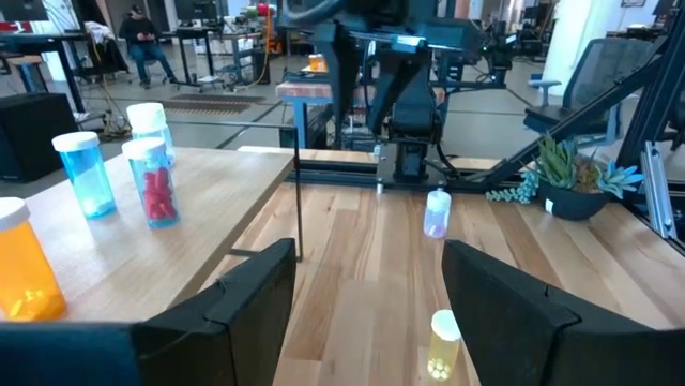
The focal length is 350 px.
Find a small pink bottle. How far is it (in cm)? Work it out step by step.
Pixel: (436, 219)
Opposite edges: (434, 237), (441, 188)
Size in the image = √((441 − 434)² + (237 − 188)²) = 49 px
Physical size ≈ 7.2 cm
Distance = focal length × physical size ÷ size in the image = 350 × 7.2 ÷ 49 = 51.4 cm
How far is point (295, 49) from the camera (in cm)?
499.3
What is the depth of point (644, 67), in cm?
50.0
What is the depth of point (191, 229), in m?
0.253
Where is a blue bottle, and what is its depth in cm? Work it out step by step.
Pixel: (77, 148)
Opposite edges: (72, 133), (100, 216)
Size in the image = √((100 − 72)² + (216 − 133)²) = 88 px
Physical size ≈ 6.5 cm
Distance = focal length × physical size ÷ size in the image = 350 × 6.5 ÷ 88 = 25.9 cm
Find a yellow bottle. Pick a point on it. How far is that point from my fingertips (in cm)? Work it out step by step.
Where the fingertips would meet: at (377, 256), depth ≈ 11.0 cm
Yellow bottle: at (445, 339), depth ≈ 27.8 cm
Ahead = object depth − fingertip depth = 27.8 − 11.0 = 16.8 cm
Right of the fingertips ≈ 7.1 cm
Down from the fingertips ≈ 9.6 cm
Distance = √(ahead² + right² + down²) = √(16.8² + 7.1² + 9.6²) = 20.6 cm
